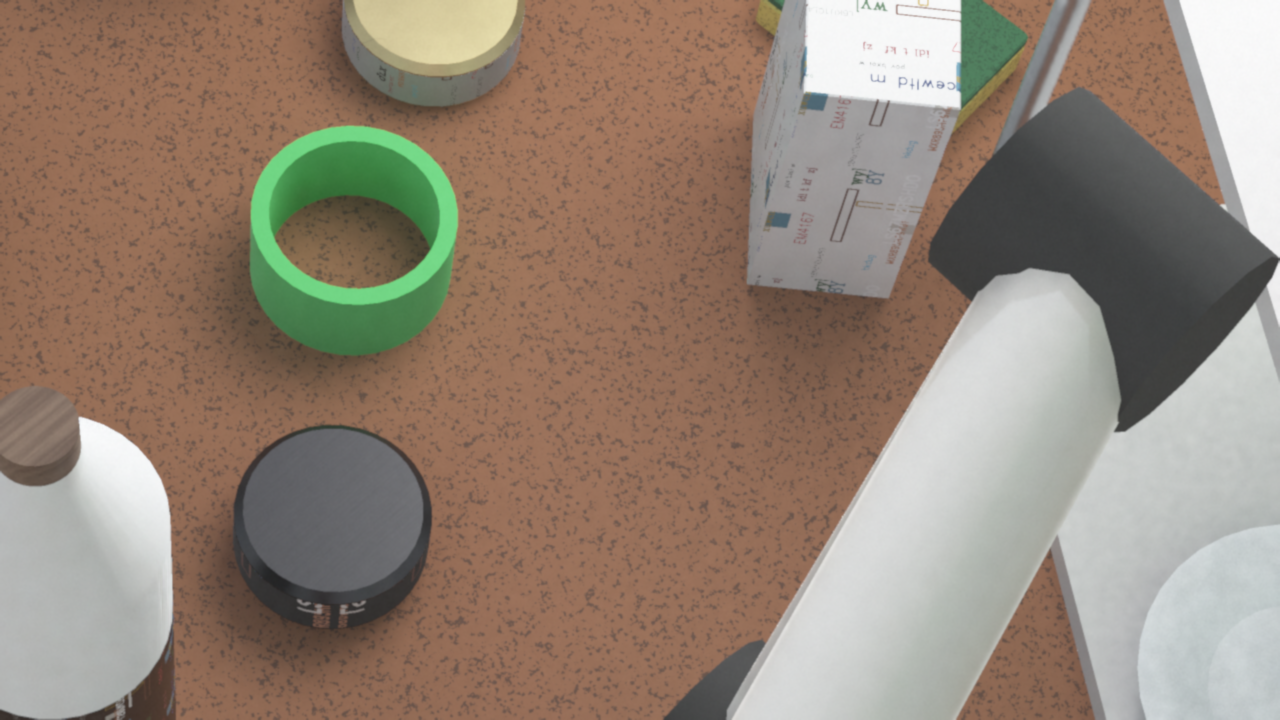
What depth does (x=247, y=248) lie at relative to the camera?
147.6 cm

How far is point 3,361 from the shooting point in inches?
56.51

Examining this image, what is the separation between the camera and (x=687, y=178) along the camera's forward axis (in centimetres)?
152.1

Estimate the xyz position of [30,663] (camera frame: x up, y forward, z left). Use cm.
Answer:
(-10.8, 115.0, 21.7)

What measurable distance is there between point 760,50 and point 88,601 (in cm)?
55.2

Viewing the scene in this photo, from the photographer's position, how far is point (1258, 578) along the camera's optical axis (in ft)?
4.690

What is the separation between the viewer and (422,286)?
1.426m

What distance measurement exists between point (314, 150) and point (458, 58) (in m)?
0.089

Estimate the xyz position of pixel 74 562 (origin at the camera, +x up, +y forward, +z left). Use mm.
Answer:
(-70, 1115, 195)

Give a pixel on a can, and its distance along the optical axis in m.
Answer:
(331, 526), 1.378 m

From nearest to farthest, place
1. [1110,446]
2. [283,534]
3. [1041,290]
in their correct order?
[1041,290], [283,534], [1110,446]

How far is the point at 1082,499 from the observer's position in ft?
4.755

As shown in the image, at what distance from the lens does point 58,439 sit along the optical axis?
42.50 inches

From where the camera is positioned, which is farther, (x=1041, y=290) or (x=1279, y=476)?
(x=1279, y=476)

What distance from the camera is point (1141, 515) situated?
144.9 cm

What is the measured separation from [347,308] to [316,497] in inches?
3.50

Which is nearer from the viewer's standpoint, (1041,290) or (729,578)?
(1041,290)

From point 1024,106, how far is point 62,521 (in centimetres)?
49.9
